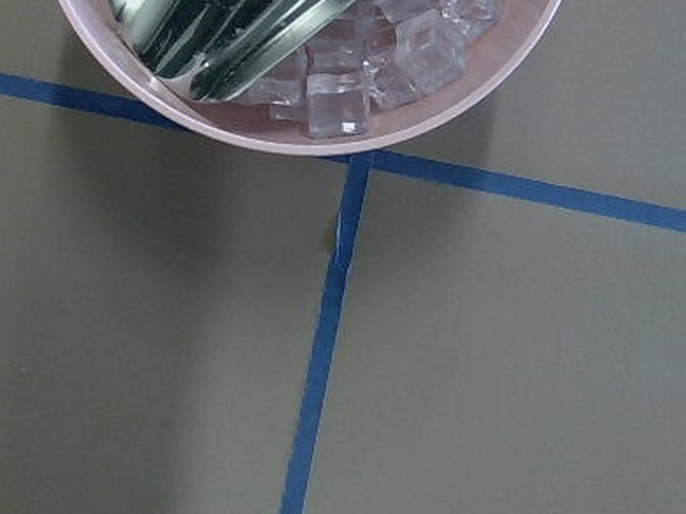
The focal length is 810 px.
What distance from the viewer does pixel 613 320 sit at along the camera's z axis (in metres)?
0.396

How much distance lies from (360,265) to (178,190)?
0.305ft

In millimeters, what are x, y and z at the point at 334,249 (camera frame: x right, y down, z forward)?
(-4, -3, 383)

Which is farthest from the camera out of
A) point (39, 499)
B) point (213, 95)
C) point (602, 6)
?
point (602, 6)

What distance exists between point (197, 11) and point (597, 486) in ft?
0.915

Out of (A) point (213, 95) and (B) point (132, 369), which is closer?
(A) point (213, 95)

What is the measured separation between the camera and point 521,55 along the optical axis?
0.295 m

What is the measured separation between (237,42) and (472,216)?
5.65 inches

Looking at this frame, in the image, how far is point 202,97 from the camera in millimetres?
312

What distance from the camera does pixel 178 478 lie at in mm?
376

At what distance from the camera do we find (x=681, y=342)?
39.9 centimetres

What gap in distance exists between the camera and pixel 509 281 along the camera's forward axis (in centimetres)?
39.1

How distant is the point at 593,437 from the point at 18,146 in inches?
11.84

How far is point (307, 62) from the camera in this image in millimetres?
335

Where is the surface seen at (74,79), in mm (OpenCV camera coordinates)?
(-127, -84, 371)

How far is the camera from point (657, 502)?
398 mm

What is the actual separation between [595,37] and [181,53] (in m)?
0.204

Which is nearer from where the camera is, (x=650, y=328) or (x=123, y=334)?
(x=123, y=334)

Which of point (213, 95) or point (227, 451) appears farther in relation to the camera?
point (227, 451)

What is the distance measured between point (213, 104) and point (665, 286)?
228 mm

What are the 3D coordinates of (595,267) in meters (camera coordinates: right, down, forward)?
(0.118, 0.004, 0.395)

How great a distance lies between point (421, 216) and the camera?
0.387 m

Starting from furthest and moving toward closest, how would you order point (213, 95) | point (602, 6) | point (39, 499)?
point (602, 6)
point (39, 499)
point (213, 95)
